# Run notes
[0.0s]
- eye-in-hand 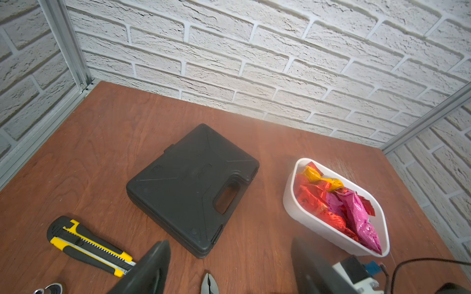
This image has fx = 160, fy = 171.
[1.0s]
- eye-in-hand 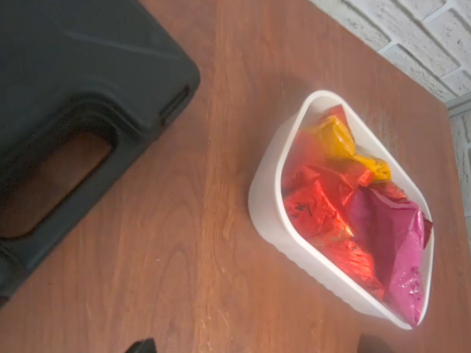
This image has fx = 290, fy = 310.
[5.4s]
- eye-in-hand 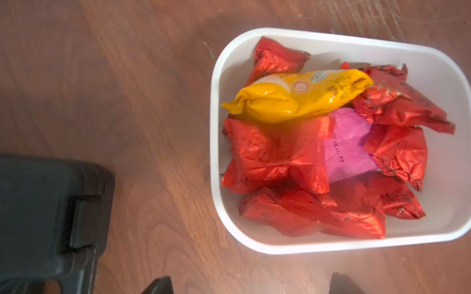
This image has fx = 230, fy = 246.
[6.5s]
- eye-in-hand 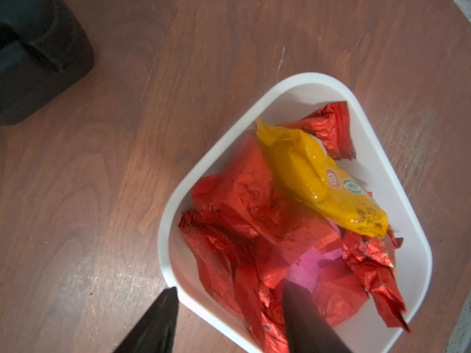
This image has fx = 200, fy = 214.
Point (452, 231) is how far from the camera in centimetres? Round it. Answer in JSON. {"result_cm": 32}
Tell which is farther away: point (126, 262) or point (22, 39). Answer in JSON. {"result": "point (126, 262)"}
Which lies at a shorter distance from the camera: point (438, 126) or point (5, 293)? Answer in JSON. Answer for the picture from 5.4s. {"result": "point (5, 293)"}
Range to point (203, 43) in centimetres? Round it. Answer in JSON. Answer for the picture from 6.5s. {"result_cm": 17}
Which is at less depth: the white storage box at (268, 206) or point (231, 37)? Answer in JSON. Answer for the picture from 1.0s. {"result": "white storage box at (268, 206)"}
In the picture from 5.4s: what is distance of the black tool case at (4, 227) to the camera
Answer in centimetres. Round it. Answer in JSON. {"result_cm": 15}
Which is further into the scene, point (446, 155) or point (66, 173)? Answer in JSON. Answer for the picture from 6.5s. {"result": "point (446, 155)"}
